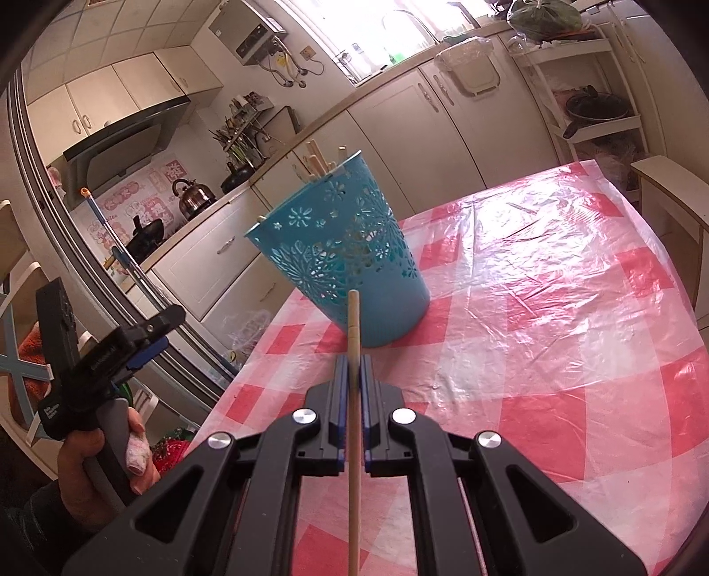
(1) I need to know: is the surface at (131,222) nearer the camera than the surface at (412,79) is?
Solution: No
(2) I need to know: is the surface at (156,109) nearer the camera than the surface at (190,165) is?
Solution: Yes
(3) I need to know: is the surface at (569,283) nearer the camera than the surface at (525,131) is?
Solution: Yes
